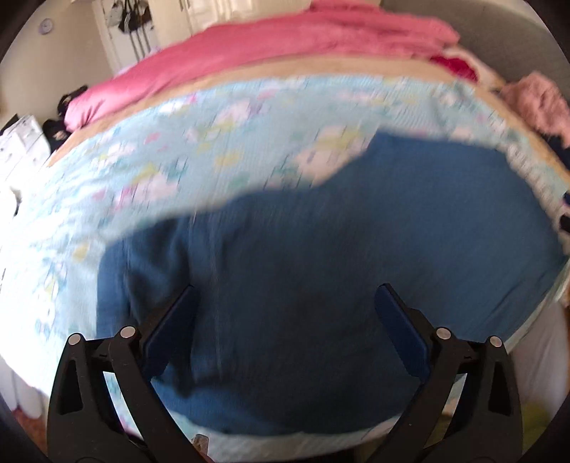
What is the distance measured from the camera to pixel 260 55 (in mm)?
526

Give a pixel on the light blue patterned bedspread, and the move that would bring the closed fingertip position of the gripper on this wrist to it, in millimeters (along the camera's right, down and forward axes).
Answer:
[160,142], offset (-192, -165, 152)

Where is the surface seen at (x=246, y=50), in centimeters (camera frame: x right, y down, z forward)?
(-11.9, -54.7, 50.6)

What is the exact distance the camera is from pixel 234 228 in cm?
13.4

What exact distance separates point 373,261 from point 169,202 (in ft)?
0.641

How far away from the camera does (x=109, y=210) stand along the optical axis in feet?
0.687

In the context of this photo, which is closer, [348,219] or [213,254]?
[213,254]

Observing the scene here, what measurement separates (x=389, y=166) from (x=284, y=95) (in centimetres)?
24.2

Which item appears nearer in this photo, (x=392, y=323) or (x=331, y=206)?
(x=392, y=323)

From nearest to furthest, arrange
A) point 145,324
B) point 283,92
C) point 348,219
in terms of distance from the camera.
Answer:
point 145,324
point 348,219
point 283,92

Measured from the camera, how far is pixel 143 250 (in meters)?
0.106

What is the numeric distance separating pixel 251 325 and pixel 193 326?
3.1 centimetres

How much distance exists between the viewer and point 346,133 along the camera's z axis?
0.236 m

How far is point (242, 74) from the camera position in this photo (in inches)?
17.94

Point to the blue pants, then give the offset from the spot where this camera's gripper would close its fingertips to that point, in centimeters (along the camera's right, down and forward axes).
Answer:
(321,249), offset (2.2, -2.1, 0.3)

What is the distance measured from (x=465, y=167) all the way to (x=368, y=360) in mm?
204

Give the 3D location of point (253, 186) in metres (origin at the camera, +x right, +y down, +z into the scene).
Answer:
(-0.029, -0.039, 0.201)

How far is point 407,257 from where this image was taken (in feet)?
0.422

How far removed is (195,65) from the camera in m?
0.491
